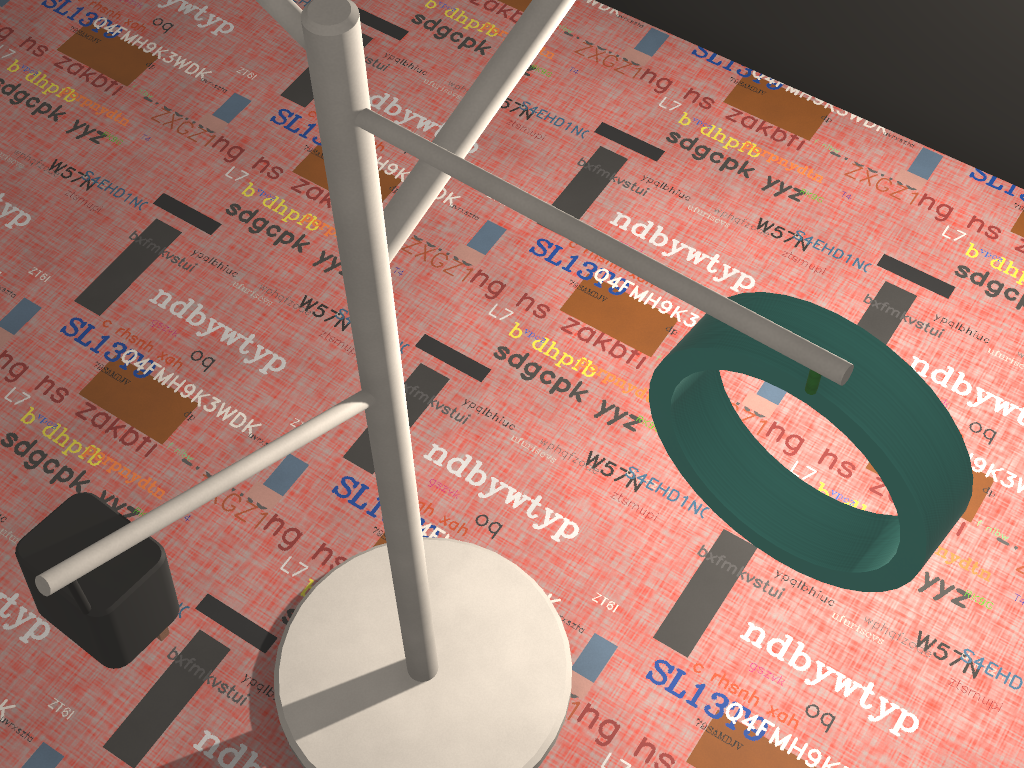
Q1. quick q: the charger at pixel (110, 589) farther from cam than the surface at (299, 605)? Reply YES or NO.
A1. NO.

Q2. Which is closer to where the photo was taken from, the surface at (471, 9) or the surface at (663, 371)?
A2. The surface at (663, 371).

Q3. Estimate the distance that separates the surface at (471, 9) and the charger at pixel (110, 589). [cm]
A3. 68 cm.

